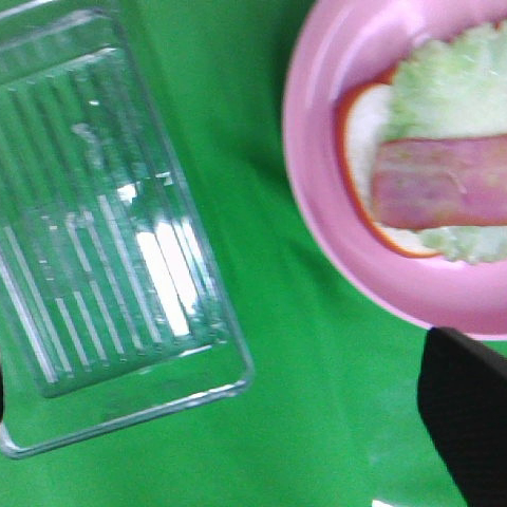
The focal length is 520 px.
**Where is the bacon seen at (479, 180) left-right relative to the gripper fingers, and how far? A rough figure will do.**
Right by 0.13 m.

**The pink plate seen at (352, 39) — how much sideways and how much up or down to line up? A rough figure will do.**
Right by 0.07 m, then up by 0.07 m.

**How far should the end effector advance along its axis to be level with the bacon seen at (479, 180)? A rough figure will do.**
Approximately 0.14 m.

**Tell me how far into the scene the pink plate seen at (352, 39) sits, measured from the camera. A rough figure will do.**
Approximately 0.27 m.

